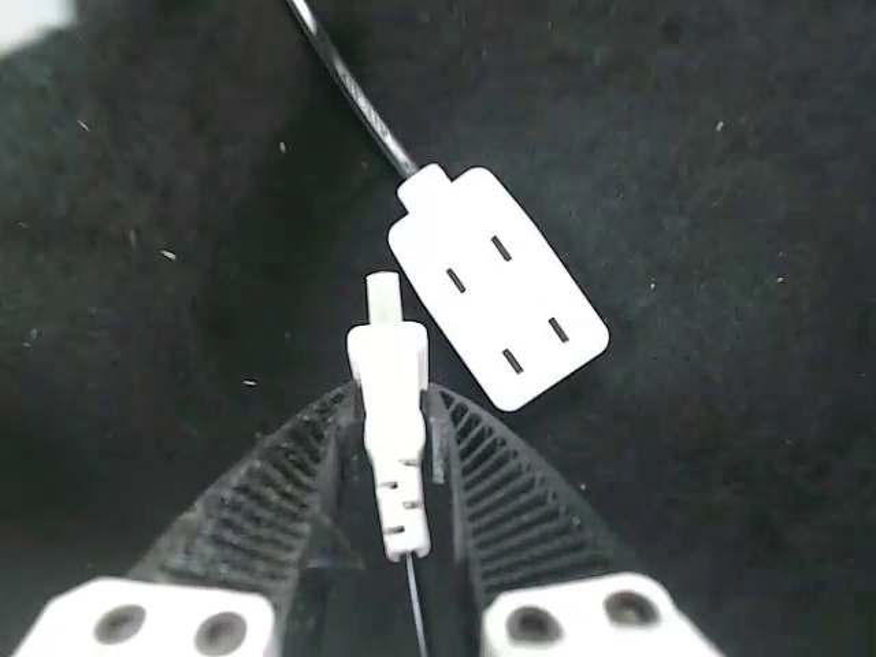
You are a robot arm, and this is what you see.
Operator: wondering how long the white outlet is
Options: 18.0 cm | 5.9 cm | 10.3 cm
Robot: 5.9 cm
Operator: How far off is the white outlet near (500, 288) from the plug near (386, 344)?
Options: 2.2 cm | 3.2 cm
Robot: 3.2 cm
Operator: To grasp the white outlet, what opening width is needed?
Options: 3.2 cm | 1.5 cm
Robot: 3.2 cm
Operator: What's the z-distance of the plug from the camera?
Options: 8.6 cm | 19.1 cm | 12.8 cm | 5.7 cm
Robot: 12.8 cm
